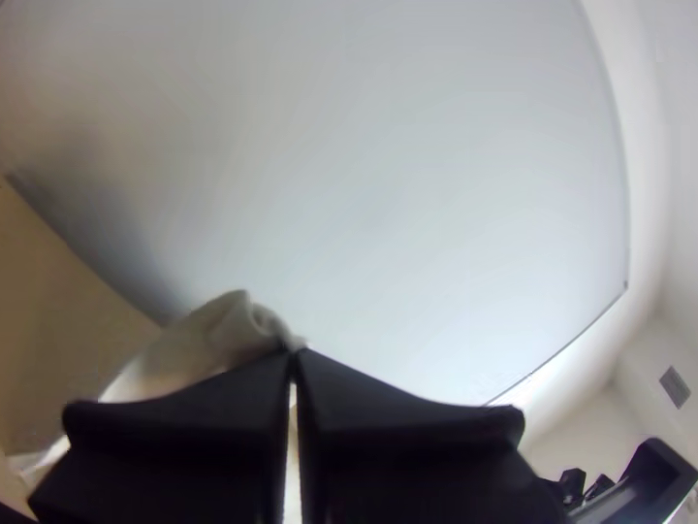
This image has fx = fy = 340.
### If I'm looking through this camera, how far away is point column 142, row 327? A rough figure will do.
50 cm

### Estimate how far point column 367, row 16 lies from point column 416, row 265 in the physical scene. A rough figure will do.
52 cm

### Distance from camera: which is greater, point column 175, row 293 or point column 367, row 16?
point column 175, row 293

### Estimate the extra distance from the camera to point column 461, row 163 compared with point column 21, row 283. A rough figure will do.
35 cm

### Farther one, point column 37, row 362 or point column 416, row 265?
point column 416, row 265

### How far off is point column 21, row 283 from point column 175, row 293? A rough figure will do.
36 cm

